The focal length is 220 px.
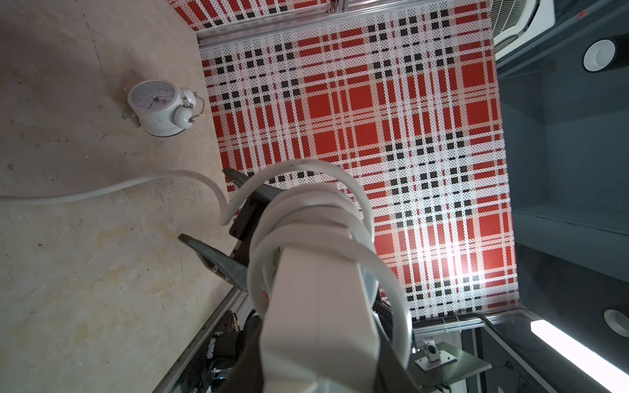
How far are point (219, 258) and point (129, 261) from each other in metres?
0.220

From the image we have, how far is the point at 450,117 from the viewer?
2.427 feet

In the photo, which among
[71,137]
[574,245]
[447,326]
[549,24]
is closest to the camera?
[71,137]

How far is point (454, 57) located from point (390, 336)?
2.680 ft

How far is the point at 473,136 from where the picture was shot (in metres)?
0.744

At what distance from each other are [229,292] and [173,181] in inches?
12.86

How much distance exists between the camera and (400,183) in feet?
2.495

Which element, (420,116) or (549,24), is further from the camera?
(549,24)

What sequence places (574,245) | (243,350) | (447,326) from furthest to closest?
(574,245)
(447,326)
(243,350)

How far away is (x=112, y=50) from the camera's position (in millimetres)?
358

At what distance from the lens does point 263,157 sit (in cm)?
76.3

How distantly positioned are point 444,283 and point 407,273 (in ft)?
0.449

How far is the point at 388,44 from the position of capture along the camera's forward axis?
0.723m

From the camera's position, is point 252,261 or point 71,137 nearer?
point 252,261

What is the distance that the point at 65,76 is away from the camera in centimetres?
28.2

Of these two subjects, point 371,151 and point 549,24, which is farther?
point 549,24

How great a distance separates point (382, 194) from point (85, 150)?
0.714m

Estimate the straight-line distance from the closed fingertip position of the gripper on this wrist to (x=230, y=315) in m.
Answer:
0.566

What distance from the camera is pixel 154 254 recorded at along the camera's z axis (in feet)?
1.235

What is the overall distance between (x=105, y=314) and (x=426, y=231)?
0.816m

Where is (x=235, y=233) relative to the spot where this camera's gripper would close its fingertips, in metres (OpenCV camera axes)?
(-0.105, -0.003, 0.186)

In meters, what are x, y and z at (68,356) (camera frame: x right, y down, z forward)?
(-0.272, 0.165, 0.240)

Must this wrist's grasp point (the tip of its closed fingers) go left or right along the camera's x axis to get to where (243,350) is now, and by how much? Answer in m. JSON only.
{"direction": "left", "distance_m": 0.024}

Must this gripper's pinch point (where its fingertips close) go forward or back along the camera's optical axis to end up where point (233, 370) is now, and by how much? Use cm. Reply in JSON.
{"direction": "back", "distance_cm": 3.1}

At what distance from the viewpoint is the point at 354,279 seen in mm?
81

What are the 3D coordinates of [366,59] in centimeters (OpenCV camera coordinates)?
(15.9, -41.8, 72.9)

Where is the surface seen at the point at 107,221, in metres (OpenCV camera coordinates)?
(-0.293, 0.035, 0.307)
